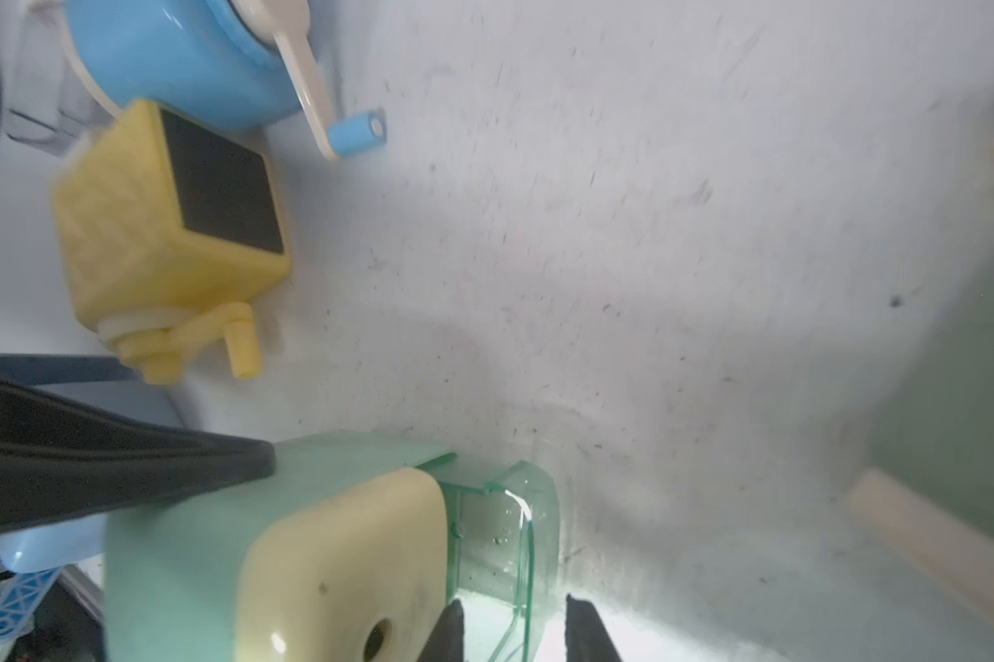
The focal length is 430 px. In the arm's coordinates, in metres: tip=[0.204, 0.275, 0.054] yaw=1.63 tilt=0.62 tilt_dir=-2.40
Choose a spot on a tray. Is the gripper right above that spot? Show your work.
Tray: pixel (520, 538)
Spot straight below the gripper: (556, 546)
Error right in the image ≈ -0.012 m
Error up in the image ≈ 0.002 m
Image right, in the arm's axes = (cos(yaw), sin(yaw)) = (cos(1.63), sin(1.63)) = (-0.059, 0.998)
Image up, in the arm's axes = (-sin(yaw), cos(yaw)) = (-0.998, -0.059)
Move = error right · image right + error up · image up = -0.012 · (-0.059, 0.998) + 0.002 · (-0.998, -0.059) = (-0.001, -0.012) m
Target = tip + move = (0.204, 0.275) + (-0.001, -0.012) = (0.203, 0.263) m
Distance to move = √((-0.001)² + (-0.012)²) = 0.012 m
Lined up (within 0.02 m)? 0.012 < 0.02, so yes
